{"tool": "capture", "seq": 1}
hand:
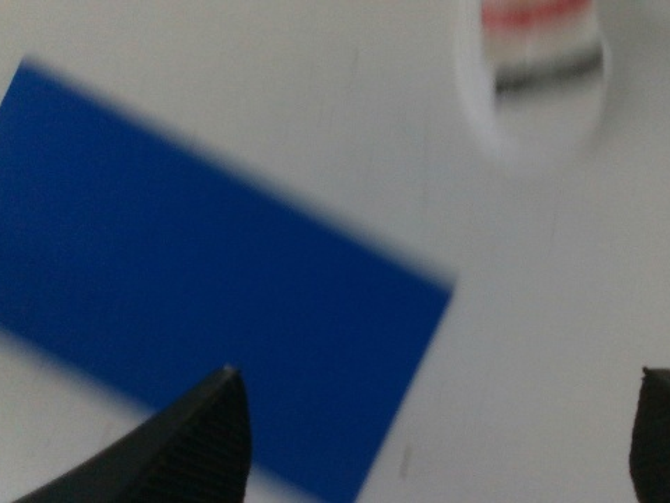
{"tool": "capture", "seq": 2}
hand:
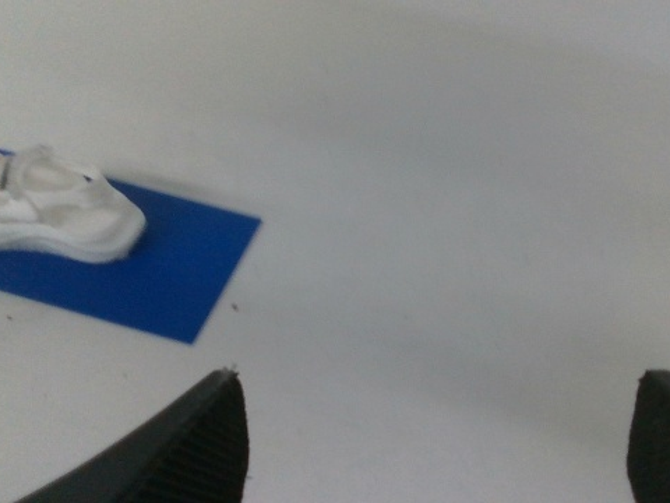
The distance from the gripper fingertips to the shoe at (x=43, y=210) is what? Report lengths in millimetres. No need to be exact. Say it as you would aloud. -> Three hundred twenty-five millimetres
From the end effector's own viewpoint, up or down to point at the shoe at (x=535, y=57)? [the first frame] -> Up
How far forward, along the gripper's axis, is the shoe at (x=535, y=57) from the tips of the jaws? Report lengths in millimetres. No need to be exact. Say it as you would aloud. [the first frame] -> One hundred twenty-nine millimetres
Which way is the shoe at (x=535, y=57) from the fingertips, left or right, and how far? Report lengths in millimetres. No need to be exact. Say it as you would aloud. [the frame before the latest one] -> Thirty-eight millimetres right
